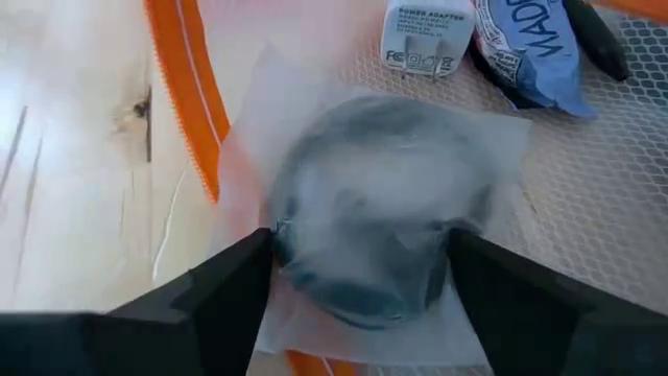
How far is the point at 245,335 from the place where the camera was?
76 millimetres

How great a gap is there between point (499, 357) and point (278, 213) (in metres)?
0.07

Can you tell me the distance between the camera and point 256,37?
147 millimetres

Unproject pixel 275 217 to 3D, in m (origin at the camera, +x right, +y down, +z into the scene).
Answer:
(-0.019, 0.009, 0.110)

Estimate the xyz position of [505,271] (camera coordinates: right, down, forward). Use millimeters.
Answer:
(39, 19, 76)

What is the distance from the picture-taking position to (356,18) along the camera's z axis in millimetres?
151

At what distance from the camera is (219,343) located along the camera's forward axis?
6.1 centimetres

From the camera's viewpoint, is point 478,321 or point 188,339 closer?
point 188,339

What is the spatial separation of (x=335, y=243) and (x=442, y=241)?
0.109ft

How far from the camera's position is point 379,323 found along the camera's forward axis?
0.10 metres

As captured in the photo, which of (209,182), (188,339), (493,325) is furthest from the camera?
(209,182)

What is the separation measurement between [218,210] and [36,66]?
11.2 cm

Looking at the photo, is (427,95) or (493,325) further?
(427,95)

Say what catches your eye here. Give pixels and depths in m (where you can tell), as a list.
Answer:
- orange zip [188, 94]
- blue packet [527, 47]
- white power adapter [427, 38]
- cloudy wrapper [377, 209]: 0.108 m

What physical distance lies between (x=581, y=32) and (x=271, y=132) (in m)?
0.13

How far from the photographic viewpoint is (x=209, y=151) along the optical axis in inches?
4.80

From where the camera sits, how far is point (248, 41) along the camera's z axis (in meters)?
0.15

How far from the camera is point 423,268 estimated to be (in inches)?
4.04
